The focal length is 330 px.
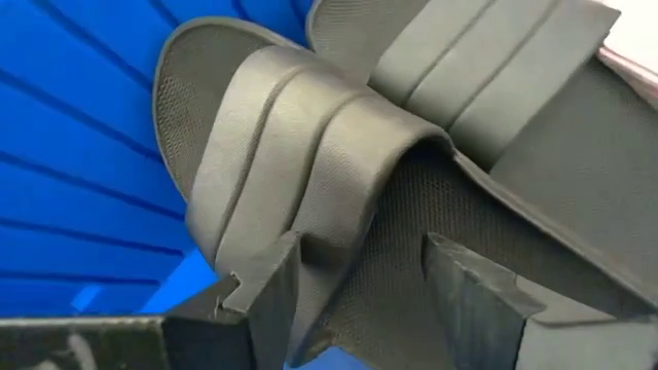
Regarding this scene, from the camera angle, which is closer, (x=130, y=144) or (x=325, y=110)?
(x=325, y=110)

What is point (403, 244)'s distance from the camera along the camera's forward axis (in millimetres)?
129

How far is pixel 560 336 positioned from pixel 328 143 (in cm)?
7.4

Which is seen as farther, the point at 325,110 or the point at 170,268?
the point at 170,268

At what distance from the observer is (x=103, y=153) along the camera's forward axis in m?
0.17

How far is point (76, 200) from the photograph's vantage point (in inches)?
7.11

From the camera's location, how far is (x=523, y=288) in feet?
0.22

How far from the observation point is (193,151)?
0.529 ft

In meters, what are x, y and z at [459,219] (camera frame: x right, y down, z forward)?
(0.048, 0.012, 0.126)

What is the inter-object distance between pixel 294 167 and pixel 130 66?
4.26 inches

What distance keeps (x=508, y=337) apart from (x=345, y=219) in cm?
5.4

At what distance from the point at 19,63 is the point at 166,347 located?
0.15m

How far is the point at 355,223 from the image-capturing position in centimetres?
10.2

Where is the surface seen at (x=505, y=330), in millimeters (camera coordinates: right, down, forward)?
(33, 27, 63)

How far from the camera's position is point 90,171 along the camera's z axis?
176 mm

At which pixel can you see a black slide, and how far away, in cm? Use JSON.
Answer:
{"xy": [309, 154], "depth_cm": 10.7}

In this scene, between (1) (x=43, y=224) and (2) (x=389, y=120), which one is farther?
(1) (x=43, y=224)

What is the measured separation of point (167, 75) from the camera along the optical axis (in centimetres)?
15.8
